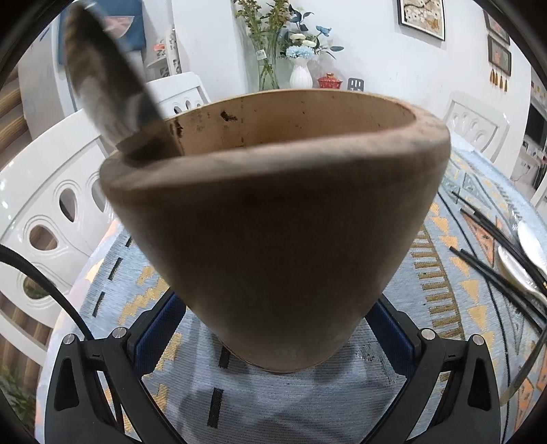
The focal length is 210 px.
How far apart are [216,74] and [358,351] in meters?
0.906

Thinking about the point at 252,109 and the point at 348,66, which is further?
the point at 348,66

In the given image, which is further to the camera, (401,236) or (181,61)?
(181,61)

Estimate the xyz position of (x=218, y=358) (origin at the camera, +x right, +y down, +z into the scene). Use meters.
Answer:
(-0.033, 0.081, 0.110)

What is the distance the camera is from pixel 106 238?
0.647 feet

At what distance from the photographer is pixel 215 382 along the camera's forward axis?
98mm

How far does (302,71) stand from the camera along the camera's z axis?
665 millimetres

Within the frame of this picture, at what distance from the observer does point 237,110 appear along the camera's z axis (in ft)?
0.271

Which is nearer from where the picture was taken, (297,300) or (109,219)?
(297,300)

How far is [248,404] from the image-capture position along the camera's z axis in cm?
8.8

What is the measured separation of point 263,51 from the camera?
61.3 centimetres

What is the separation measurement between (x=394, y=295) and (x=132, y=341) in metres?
0.159

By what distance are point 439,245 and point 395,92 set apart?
97.6cm

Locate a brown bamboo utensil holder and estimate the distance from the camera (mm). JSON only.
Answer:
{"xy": [274, 222], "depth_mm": 29}

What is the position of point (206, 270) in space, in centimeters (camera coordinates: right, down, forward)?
(-1.2, 0.8, 3.8)

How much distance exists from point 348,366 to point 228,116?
0.150 m

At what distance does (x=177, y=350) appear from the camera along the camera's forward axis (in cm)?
11.2

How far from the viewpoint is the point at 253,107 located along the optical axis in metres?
0.083
